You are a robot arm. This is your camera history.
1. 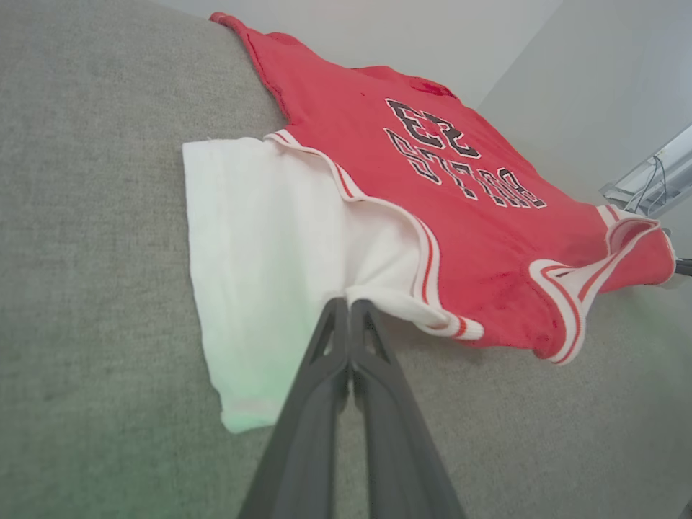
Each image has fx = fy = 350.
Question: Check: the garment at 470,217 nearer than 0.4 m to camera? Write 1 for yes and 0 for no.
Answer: 1

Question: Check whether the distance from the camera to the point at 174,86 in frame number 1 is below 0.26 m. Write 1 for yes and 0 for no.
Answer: 1

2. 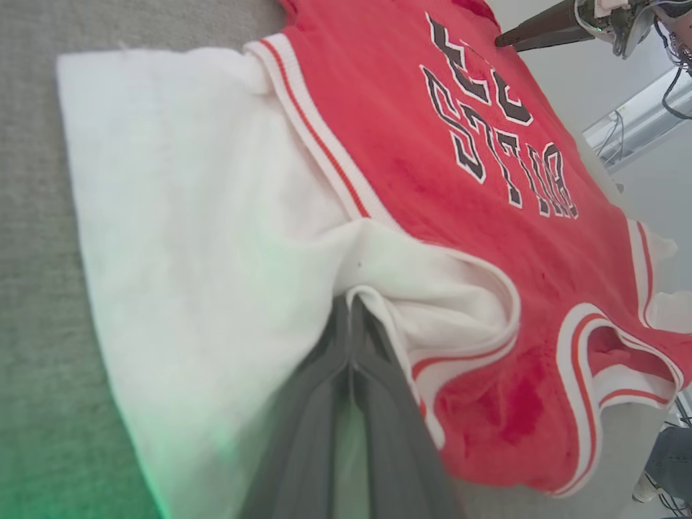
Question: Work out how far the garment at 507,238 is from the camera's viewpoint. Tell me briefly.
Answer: 0.170 m from the camera.

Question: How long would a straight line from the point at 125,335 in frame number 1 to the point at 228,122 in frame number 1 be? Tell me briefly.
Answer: 0.135 m

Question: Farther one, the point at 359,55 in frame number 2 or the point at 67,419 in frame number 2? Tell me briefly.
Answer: the point at 359,55 in frame number 2

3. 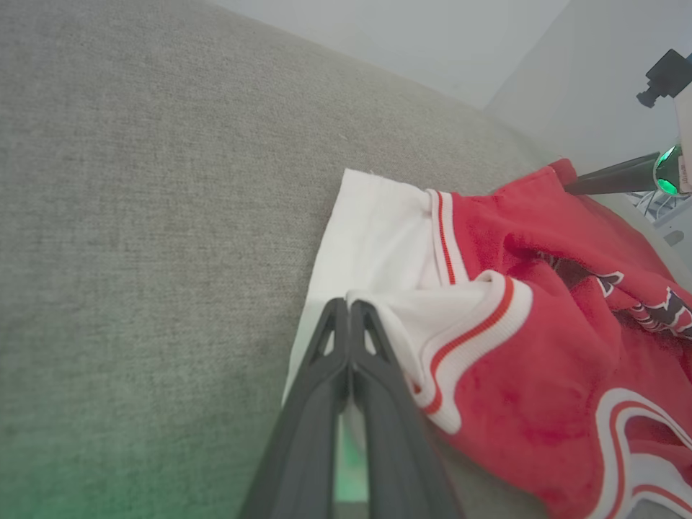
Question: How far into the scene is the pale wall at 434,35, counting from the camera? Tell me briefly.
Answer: Approximately 0.550 m.

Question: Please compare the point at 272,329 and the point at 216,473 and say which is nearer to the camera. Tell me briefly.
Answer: The point at 216,473 is closer to the camera.

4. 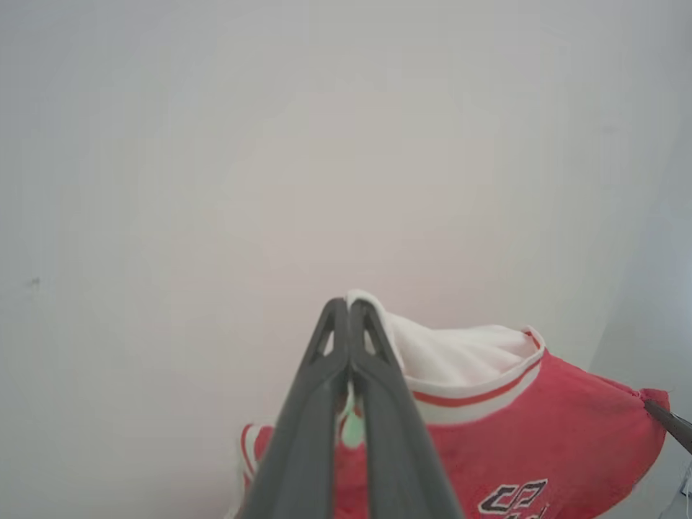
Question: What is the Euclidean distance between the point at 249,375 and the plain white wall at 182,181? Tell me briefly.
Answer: Best guess: 0.184 m.

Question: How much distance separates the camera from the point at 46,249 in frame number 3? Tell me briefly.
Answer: 0.100 m from the camera.

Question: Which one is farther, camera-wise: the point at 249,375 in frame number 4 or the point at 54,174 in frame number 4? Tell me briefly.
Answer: That's the point at 249,375 in frame number 4.

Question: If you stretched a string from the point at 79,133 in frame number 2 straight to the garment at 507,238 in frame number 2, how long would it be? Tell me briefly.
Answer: About 0.166 m, straight-line.

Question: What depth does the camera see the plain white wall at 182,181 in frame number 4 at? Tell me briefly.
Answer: That's 0.286 m.

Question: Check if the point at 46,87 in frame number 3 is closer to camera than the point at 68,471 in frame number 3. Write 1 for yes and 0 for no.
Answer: 0

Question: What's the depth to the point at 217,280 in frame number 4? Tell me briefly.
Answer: The point at 217,280 in frame number 4 sits about 0.311 m away.

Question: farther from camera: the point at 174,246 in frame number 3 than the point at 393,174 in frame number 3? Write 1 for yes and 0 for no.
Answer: 0

